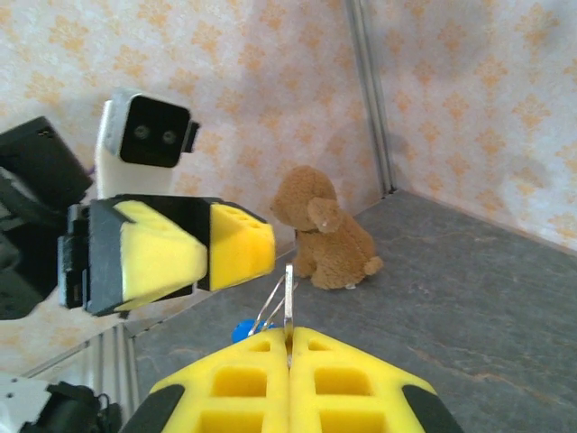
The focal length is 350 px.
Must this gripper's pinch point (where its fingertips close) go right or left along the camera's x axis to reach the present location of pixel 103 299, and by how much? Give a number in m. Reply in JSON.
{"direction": "left", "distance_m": 0.092}

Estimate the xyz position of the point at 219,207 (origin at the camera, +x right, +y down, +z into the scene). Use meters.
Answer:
(-0.048, -0.004, 0.233)

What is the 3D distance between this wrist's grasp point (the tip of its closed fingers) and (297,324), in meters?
0.542

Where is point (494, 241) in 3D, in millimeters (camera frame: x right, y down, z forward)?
(374, 51, 647)

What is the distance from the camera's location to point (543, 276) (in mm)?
549

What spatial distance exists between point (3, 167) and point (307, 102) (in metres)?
0.642

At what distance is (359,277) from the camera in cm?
63.2

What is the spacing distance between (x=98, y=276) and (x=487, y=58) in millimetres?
644

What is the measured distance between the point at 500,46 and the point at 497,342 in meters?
0.445

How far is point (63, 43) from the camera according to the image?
1.842ft

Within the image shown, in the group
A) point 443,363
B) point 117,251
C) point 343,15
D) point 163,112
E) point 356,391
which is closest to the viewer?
point 356,391

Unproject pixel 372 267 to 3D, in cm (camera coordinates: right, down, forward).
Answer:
(13.9, 9.3, 60.8)

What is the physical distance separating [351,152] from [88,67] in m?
0.579

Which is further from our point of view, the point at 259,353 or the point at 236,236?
the point at 236,236

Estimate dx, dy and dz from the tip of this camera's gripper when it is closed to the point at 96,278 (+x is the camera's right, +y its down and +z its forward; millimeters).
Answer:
(-98, -3, 81)

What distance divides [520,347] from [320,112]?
0.586 meters

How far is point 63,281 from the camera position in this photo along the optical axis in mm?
196

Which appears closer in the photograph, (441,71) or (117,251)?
(117,251)

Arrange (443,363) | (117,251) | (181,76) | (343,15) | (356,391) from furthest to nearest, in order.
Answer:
(343,15)
(181,76)
(443,363)
(117,251)
(356,391)

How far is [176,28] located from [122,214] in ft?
1.896

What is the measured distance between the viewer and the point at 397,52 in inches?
28.94

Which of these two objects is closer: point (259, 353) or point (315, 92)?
point (259, 353)

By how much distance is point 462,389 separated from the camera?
17.32 inches

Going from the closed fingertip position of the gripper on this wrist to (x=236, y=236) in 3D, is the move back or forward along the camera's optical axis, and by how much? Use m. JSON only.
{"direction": "forward", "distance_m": 0.120}

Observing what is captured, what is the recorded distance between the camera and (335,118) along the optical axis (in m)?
0.830

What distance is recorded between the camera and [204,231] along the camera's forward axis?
0.236 m

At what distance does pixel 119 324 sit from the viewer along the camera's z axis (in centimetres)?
75.7
